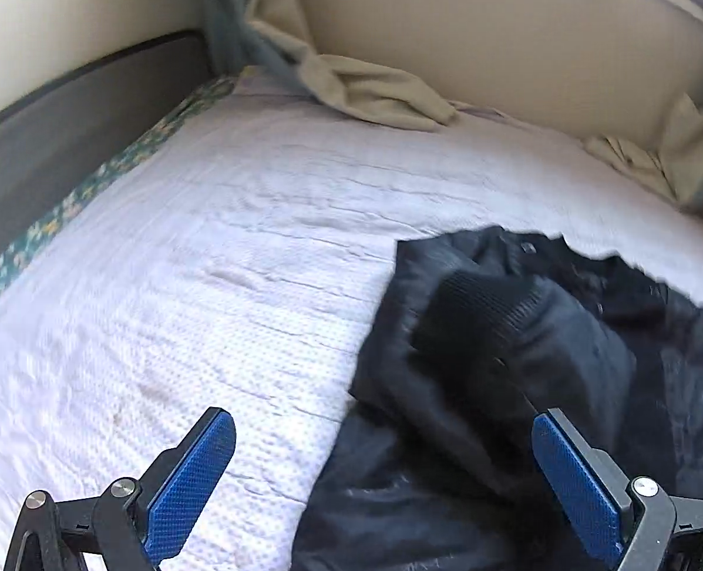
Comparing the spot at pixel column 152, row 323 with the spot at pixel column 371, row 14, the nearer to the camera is the spot at pixel column 152, row 323.
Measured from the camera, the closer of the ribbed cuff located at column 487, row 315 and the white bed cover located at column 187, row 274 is the ribbed cuff.
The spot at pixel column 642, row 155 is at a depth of 666 mm.
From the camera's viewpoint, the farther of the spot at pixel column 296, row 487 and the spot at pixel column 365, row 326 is the spot at pixel column 365, row 326.
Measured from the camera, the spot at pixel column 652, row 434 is 233 mm away.
